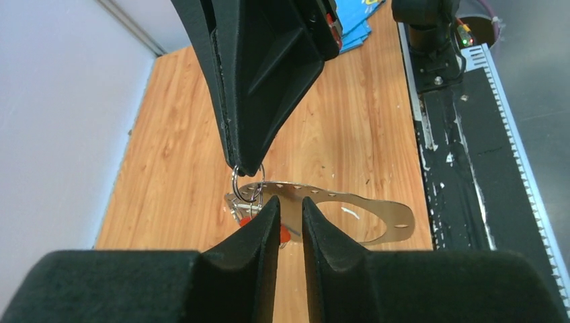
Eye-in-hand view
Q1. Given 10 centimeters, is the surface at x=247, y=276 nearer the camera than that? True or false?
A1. true

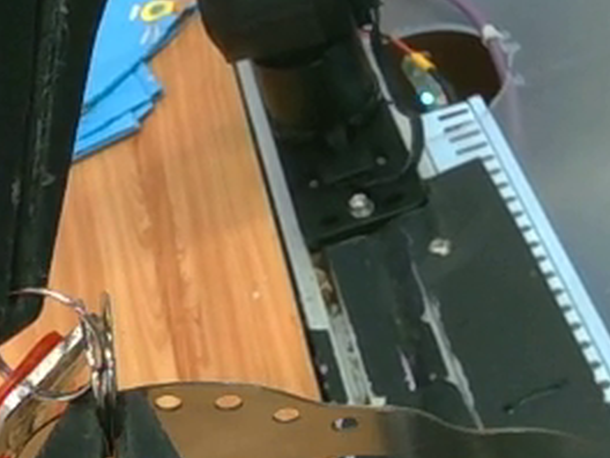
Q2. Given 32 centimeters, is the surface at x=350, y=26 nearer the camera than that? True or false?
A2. false

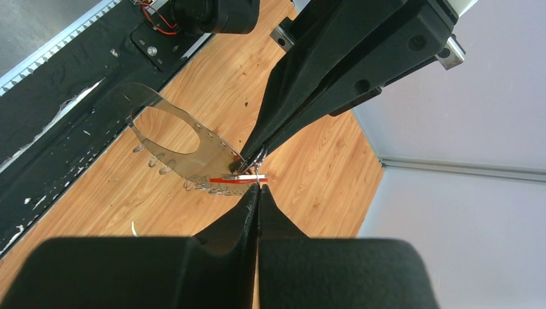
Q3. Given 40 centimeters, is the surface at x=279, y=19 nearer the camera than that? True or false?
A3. false

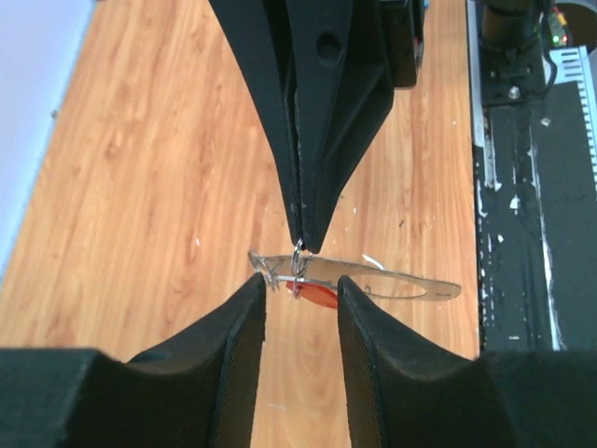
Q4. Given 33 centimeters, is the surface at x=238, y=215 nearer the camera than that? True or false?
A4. false

